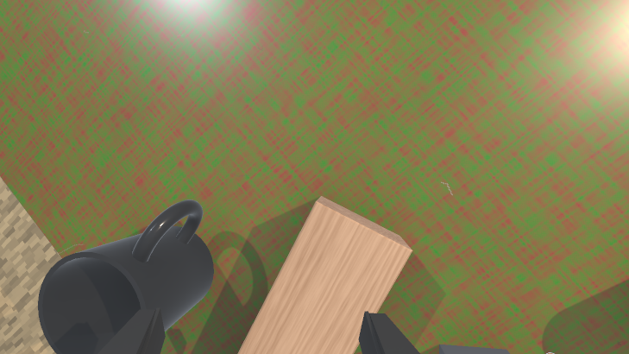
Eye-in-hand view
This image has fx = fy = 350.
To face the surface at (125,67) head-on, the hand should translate 4.4 inches to the left and 2.1 inches up.
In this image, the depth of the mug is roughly 9.9 inches.
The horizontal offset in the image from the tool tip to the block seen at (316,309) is 1.2 inches to the right.
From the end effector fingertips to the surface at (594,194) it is 9.1 inches.
